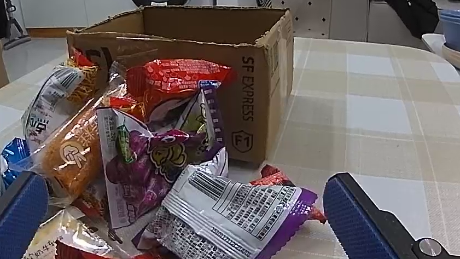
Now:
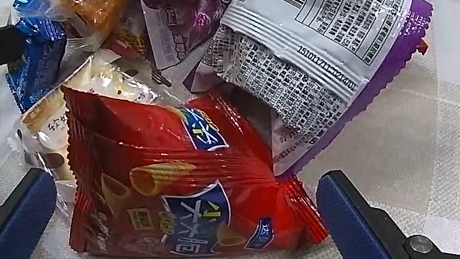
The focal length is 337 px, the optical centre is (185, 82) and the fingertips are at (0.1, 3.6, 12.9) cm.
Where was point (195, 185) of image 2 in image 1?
out of view
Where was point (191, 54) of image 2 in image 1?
[139, 219]
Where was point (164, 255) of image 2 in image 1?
out of view
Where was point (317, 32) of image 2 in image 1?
[226, 218]
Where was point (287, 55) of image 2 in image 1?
[203, 233]
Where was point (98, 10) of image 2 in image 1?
[72, 179]
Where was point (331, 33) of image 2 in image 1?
[236, 219]
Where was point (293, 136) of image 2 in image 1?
out of view
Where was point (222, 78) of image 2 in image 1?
[160, 243]
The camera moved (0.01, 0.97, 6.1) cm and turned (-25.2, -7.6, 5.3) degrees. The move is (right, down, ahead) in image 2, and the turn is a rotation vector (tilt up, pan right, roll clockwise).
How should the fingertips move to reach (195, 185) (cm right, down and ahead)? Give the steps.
In image 1: out of view, so can't triangulate
Depth ~ 9.9 cm
Right of the camera = (x - centre x) * depth / focal length = (195 - 185) * 9.9 / 337 = 0.3 cm
Down from the camera = (y - centre y) * depth / focal length = (185 - 82) * 9.9 / 337 = 3.0 cm
Offset = (right, down, depth) - fingertips = (0.3, 3.0, 9.9) - (0.1, 3.6, 12.9) = (0.2, -0.6, -3.0) cm
Would closing now pinch that exact spot? maybe
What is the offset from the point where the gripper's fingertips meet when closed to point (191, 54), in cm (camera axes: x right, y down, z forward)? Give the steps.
In image 1: (139, 219)
Lens distortion: too large to triangulate
Depth ~ 18.5 cm
Right of the camera = (x - centre x) * depth / focal length = (191 - 185) * 18.5 / 337 = 0.3 cm
Down from the camera = (y - centre y) * depth / focal length = (54 - 82) * 18.5 / 337 = -1.5 cm
Offset = (right, down, depth) - fingertips = (0.3, -1.5, 18.5) - (0.1, 3.6, 12.9) = (0.2, -5.1, 5.6) cm
Would closing now pinch that exact spot? no
